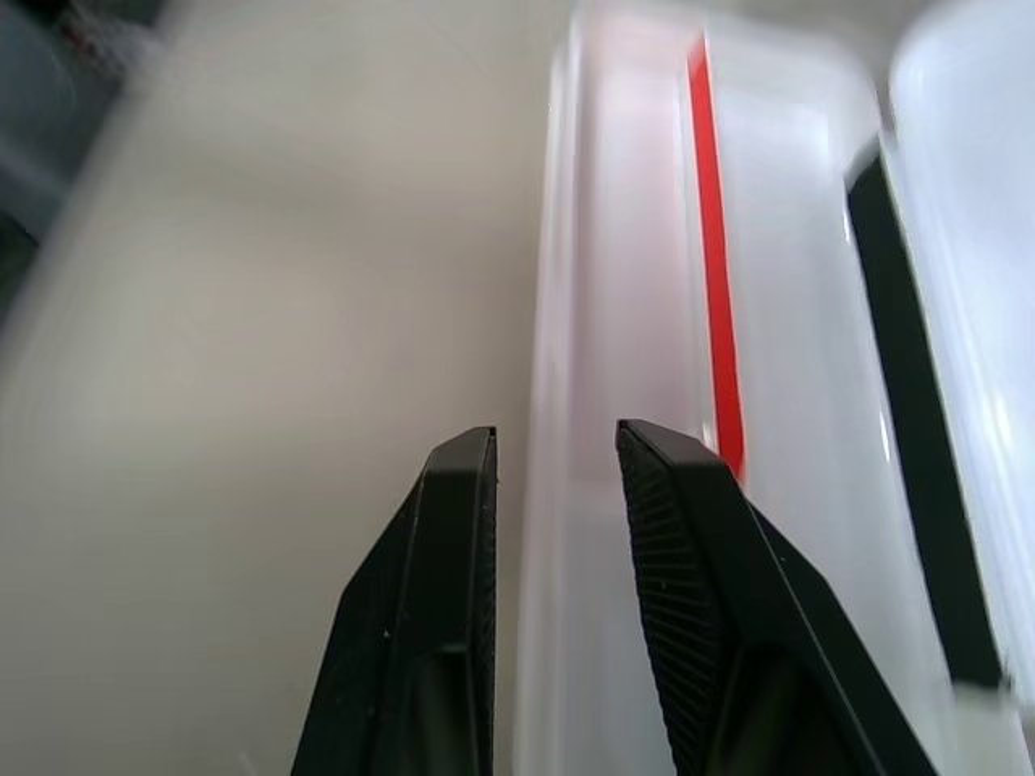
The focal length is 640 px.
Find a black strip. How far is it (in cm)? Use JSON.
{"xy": [940, 524], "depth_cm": 13.7}
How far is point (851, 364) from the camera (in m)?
0.157
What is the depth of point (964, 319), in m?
0.148
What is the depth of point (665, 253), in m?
0.167
